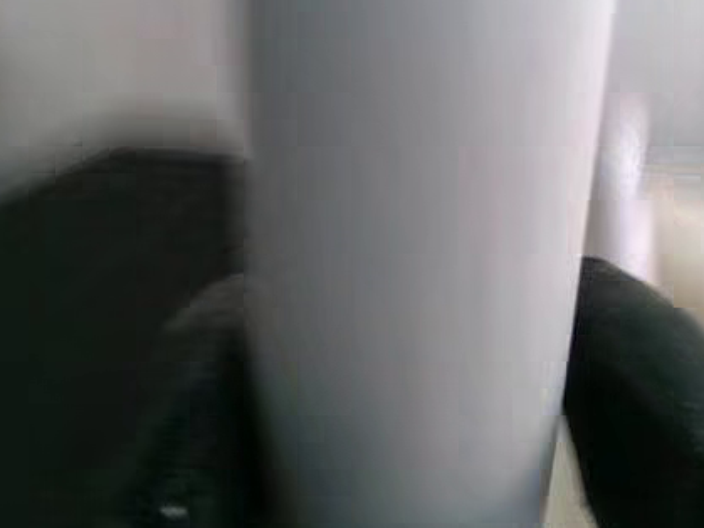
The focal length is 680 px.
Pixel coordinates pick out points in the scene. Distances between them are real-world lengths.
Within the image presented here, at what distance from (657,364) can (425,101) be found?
3.5 cm

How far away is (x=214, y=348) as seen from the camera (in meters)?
0.072

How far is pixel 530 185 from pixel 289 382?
0.029 metres

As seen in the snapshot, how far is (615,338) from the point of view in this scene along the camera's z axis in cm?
6.9

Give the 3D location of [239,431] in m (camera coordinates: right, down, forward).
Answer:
(-0.011, 0.017, 0.070)

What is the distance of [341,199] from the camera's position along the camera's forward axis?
57mm

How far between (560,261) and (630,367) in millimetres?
13

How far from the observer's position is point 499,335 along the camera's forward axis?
0.061 meters

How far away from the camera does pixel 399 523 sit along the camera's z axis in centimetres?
6.8

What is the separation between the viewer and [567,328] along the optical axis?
69 mm

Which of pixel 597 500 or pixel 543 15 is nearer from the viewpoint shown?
pixel 543 15

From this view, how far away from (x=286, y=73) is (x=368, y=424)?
3.3 cm

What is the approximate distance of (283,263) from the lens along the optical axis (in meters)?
0.063

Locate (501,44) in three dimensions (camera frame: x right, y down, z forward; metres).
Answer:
(0.012, -0.018, 0.053)

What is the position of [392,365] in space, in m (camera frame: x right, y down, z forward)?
(0.004, 0.009, 0.061)

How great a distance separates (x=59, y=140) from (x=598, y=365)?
88.9 centimetres

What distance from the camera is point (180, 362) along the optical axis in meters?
0.070

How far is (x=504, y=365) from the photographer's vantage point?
6.3 cm

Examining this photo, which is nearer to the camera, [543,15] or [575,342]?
[543,15]
